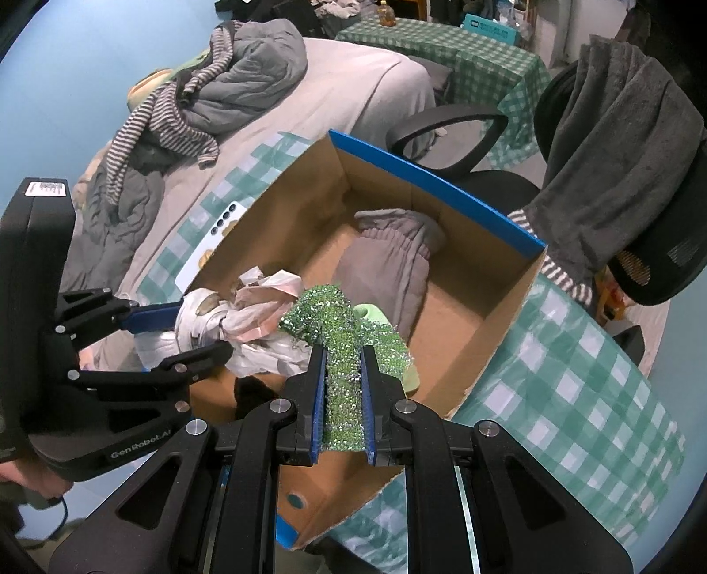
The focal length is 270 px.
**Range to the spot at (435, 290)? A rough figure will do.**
About 11 in

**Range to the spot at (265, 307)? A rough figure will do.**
About 6 in

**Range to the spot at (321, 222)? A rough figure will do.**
About 13 in

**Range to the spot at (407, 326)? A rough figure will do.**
About 10 in

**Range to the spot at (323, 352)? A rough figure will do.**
About 5 in

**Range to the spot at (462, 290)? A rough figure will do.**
About 11 in

